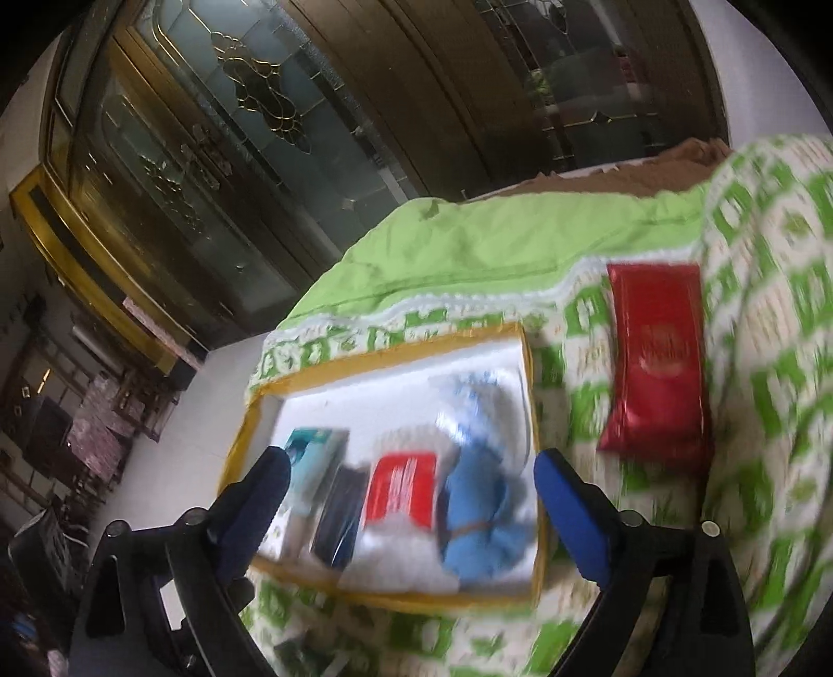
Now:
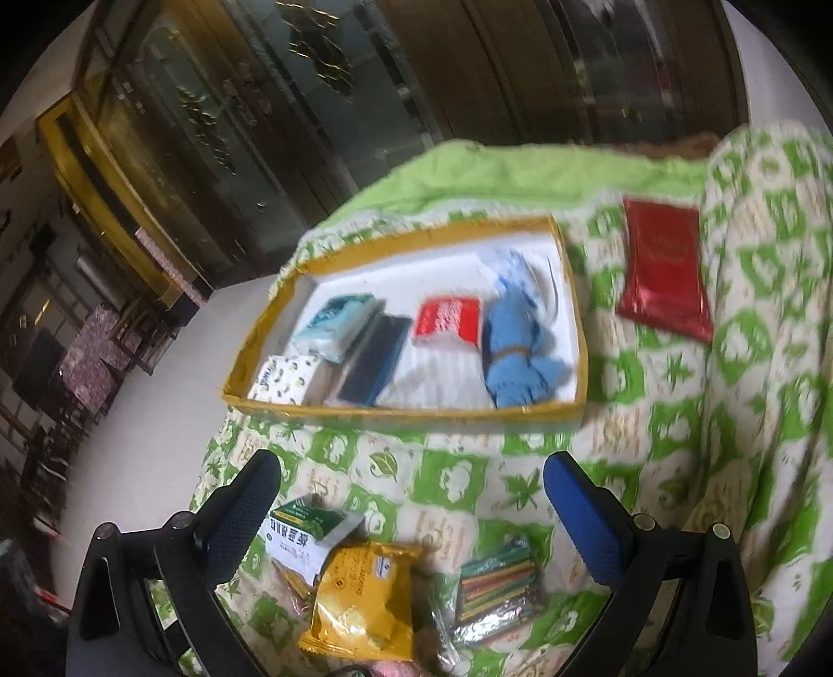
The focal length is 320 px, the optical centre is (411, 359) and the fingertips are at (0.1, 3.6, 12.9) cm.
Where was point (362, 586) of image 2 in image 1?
out of view
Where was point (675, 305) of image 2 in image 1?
[669, 431]
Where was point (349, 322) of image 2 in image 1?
[309, 473]
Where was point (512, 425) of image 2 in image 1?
[471, 602]
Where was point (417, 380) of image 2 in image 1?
[376, 561]
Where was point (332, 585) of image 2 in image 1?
out of view
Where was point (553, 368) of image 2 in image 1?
[518, 535]
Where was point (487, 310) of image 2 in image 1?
[443, 472]
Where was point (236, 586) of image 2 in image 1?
out of view
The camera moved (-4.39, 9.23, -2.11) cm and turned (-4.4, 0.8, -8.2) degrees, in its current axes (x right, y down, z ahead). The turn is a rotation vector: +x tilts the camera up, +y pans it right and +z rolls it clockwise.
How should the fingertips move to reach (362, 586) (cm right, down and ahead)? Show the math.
Match in image 1: out of view, so can't triangulate
Depth ≈ 13.7 cm
Right of the camera ≈ -2.6 cm
Down from the camera ≈ 12.0 cm
Offset = (right, down, depth) - fingertips = (-2.6, 12.0, 13.7) - (0.1, 3.6, 12.9) = (-2.7, 8.4, 0.8) cm
Between the fingers? no
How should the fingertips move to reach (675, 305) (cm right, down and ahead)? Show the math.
Match in image 1: (669, 431)
Lens distortion: too large to triangulate
Depth ≈ 16.7 cm
Right of the camera ≈ 18.7 cm
Down from the camera ≈ -3.8 cm
Offset = (right, down, depth) - fingertips = (18.7, -3.8, 16.7) - (0.1, 3.6, 12.9) = (18.6, -7.4, 3.8) cm
Between the fingers? no
